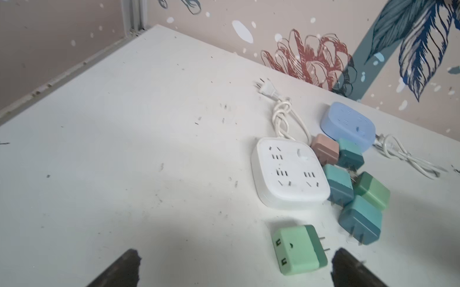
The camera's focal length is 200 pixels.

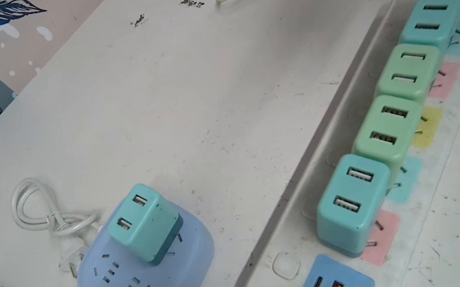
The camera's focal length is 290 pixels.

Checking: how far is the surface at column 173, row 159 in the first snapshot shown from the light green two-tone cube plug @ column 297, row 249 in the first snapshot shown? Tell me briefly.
17.9 centimeters
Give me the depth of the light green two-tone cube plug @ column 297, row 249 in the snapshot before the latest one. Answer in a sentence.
It's 20.2 centimeters away.
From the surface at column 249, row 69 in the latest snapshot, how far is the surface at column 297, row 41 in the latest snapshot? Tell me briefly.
Approximately 6.0 centimeters.
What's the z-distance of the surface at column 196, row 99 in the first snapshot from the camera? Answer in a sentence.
Its depth is about 35.9 centimeters.
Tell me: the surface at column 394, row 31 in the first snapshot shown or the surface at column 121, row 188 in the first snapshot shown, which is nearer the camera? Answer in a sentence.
The surface at column 121, row 188 in the first snapshot shown is the nearer one.
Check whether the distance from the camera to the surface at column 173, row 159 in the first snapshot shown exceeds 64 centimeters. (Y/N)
N
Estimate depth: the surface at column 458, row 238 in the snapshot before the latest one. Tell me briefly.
30.4 centimeters or so.
